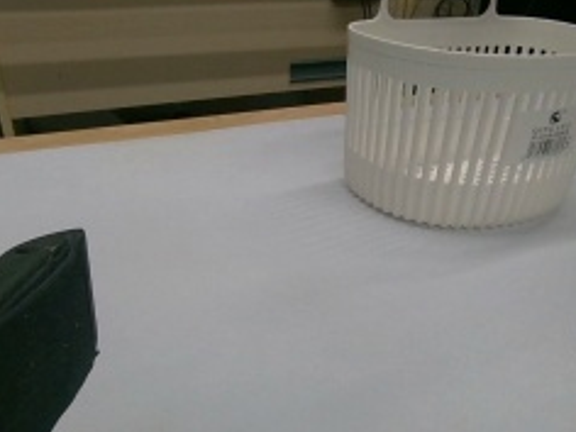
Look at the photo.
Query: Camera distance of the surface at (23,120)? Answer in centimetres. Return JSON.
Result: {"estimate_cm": 134.4}
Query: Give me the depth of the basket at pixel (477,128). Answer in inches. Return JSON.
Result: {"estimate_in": 10.7}
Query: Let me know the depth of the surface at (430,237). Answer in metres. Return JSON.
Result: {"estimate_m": 0.302}
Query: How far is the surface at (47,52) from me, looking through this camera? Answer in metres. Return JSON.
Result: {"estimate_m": 1.278}
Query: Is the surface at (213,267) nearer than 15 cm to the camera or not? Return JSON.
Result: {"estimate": false}
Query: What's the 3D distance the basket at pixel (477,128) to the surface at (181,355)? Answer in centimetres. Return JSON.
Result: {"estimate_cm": 18.3}
